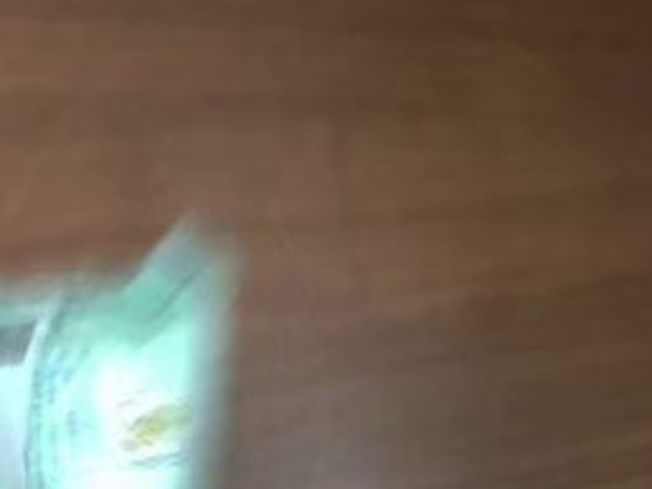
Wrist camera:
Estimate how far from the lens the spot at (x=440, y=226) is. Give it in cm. That's 42.9 cm.
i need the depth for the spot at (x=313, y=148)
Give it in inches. About 15.8 in.
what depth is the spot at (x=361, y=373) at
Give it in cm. 38.2 cm or so.
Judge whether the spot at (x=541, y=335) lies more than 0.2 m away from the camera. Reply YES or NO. YES
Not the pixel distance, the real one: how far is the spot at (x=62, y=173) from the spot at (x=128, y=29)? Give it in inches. Estimated: 3.0 in.
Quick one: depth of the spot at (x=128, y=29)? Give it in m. It's 0.363 m away.
